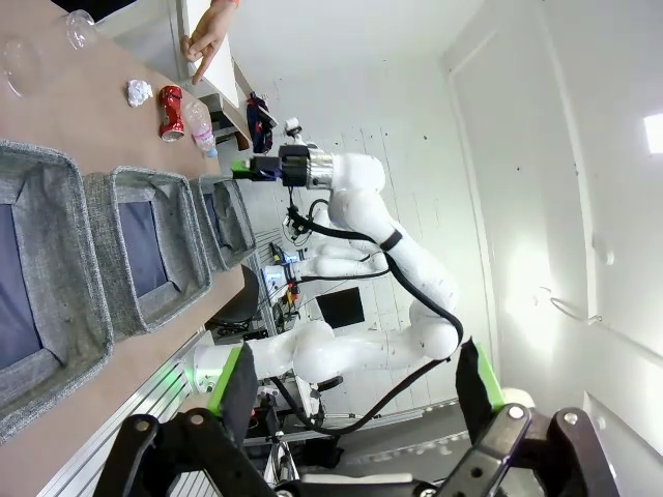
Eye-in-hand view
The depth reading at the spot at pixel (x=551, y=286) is 2.4 metres.
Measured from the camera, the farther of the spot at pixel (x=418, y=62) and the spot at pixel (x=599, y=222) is the spot at pixel (x=418, y=62).
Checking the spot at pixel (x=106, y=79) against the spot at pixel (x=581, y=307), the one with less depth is the spot at pixel (x=106, y=79).
